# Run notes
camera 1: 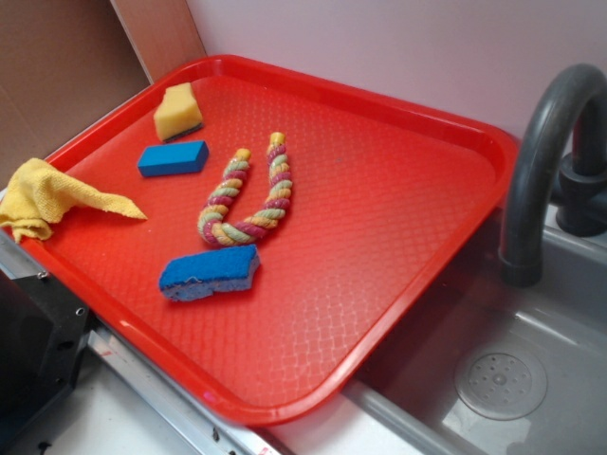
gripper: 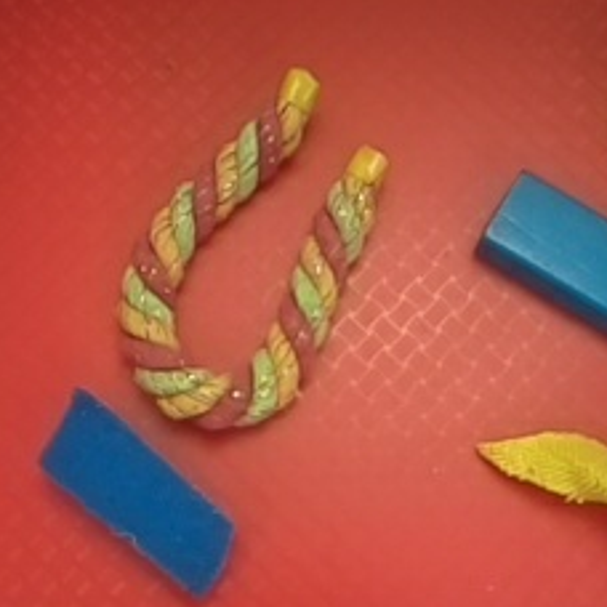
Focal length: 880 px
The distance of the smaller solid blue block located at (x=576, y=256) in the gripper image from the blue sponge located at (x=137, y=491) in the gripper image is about 156 mm.
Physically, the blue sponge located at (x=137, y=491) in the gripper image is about 66 mm in length.
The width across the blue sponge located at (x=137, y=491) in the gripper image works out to 28 mm.
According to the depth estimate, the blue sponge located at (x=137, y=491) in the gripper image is 264 mm from the camera.
